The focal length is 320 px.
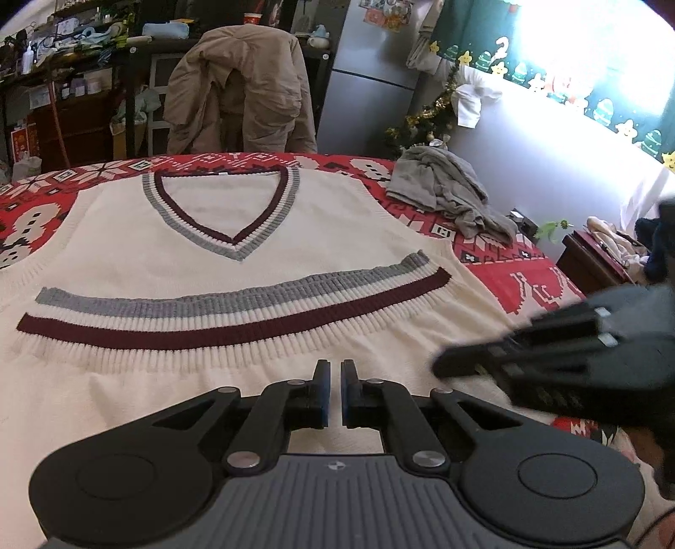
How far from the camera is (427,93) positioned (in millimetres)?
1391

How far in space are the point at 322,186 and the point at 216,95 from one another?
2.753 ft

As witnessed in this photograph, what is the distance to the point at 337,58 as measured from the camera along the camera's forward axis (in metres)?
1.214

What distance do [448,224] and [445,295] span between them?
182mm

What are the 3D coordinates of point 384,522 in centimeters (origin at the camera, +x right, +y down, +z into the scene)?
(0.8, 3.8, 4.2)

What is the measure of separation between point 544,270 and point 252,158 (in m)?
0.462

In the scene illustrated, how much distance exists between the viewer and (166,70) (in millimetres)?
1204

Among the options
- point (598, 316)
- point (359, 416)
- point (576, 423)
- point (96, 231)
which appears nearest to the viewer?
point (359, 416)

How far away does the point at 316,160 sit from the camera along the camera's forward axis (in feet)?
1.579

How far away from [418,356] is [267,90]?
964 mm

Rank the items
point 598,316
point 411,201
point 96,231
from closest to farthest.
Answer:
point 598,316 → point 96,231 → point 411,201

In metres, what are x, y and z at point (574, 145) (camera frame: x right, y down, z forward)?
(0.834, -0.524, 0.778)

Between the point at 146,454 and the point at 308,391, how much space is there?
59 millimetres

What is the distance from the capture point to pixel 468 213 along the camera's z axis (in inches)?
15.15

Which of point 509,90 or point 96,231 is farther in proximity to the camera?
point 509,90

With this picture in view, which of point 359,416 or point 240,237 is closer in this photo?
point 359,416

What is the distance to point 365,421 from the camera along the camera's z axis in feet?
0.312

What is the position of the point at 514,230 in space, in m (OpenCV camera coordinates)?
(0.259, -0.094, 0.403)

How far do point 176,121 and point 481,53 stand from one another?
120.9 cm

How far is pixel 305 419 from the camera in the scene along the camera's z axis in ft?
0.301

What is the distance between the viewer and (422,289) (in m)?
0.255

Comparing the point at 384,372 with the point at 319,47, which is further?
the point at 319,47

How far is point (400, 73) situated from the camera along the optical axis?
1361 millimetres
